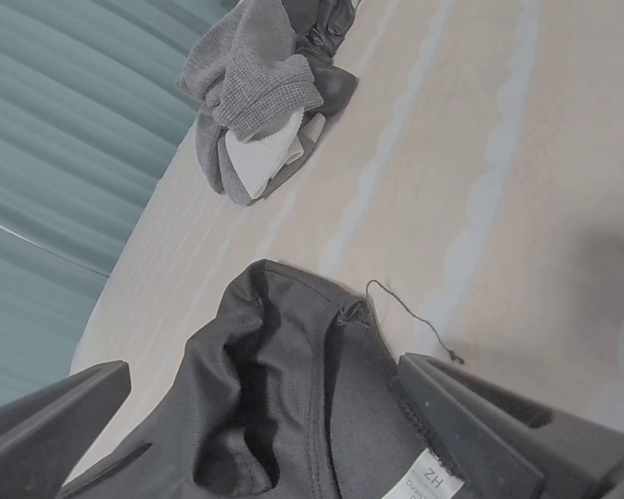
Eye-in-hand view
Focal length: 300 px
spatial distance the spot at pixel x=183, y=268 to the spot at pixel x=59, y=252 (cm) ... 136.7
greater camera distance (the spot at pixel x=112, y=100, the spot at pixel x=334, y=324) ... spot at pixel x=112, y=100
relative depth the spot at pixel x=6, y=283 wrt the spot at pixel x=366, y=355 (cm) ... 93.1
closest between the spot at pixel x=59, y=252 and the spot at pixel x=183, y=268 ... spot at pixel x=183, y=268
the spot at pixel x=95, y=63 z-depth (cm) ... 95.5
